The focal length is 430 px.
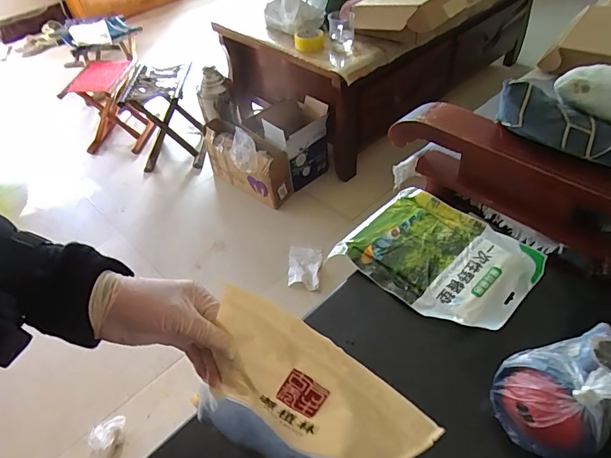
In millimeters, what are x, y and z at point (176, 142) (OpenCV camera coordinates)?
(-575, -389, 1930)

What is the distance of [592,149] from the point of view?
2.563 feet

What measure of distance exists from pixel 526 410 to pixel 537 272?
0.280m

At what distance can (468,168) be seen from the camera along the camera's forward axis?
0.981 meters

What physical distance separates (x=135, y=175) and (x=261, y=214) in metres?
0.683

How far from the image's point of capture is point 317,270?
56.50 inches

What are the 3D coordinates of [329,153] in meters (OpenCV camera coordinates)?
(0.096, -0.305, 1.748)

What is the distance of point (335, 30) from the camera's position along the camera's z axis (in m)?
1.405

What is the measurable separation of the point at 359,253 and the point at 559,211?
0.431m

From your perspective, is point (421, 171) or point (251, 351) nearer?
point (251, 351)

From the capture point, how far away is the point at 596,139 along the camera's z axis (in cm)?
77.8

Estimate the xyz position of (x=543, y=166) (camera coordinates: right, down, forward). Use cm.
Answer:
(45.5, -12.0, 83.0)

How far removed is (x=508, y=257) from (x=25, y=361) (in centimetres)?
120.0

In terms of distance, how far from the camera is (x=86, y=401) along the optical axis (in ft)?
3.804

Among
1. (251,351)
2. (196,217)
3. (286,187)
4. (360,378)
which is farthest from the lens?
(196,217)

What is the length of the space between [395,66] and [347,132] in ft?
0.962

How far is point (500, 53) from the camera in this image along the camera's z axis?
215.4cm

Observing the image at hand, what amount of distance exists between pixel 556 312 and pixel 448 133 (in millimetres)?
485

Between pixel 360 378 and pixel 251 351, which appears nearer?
pixel 360 378

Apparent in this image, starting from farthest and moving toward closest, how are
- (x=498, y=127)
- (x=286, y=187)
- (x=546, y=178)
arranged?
(x=286, y=187)
(x=498, y=127)
(x=546, y=178)

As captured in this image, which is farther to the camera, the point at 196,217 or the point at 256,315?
the point at 196,217

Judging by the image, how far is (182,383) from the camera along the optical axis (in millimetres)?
1160

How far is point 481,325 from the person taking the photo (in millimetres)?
642
